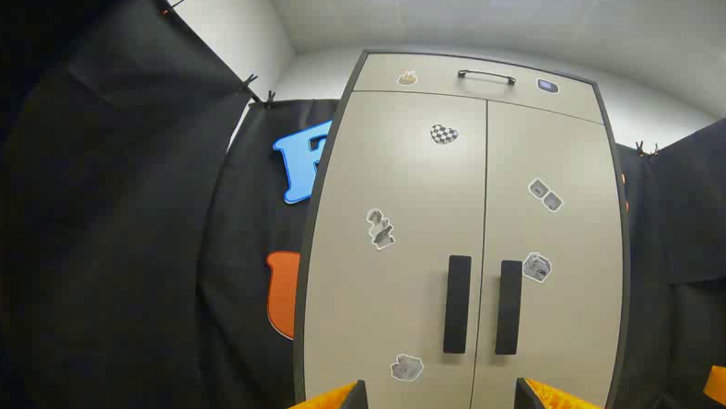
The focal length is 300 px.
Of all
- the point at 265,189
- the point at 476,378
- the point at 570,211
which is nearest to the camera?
the point at 476,378

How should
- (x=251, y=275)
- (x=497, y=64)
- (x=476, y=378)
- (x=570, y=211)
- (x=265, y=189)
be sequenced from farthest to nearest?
1. (x=265, y=189)
2. (x=251, y=275)
3. (x=497, y=64)
4. (x=570, y=211)
5. (x=476, y=378)

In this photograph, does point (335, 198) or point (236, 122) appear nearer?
point (335, 198)

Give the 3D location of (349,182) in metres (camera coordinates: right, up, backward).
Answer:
(-0.021, 0.038, -0.455)

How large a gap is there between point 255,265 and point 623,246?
980mm

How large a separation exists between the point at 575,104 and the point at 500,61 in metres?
0.195

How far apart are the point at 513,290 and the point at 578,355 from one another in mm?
173

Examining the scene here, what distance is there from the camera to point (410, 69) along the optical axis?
54.4cm

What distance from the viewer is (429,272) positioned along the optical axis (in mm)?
383

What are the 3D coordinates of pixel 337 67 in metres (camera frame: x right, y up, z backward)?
(-0.185, 0.813, -1.404)

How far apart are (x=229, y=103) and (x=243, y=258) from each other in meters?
0.643

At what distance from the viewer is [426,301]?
0.369 metres

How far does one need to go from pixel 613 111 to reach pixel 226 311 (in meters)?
2.274

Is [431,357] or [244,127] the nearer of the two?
[431,357]

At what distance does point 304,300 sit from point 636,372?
1.299 metres

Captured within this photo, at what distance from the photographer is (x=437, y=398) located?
0.315m

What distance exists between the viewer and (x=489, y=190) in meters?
0.413

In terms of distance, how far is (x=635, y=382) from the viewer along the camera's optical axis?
579 mm

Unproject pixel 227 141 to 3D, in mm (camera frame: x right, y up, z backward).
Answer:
(-524, 283, -1011)

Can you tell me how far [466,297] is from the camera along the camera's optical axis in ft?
1.099

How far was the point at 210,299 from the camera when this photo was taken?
0.856 meters

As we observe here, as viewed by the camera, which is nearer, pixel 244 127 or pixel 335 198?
pixel 335 198

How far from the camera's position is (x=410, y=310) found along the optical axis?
1.209 feet
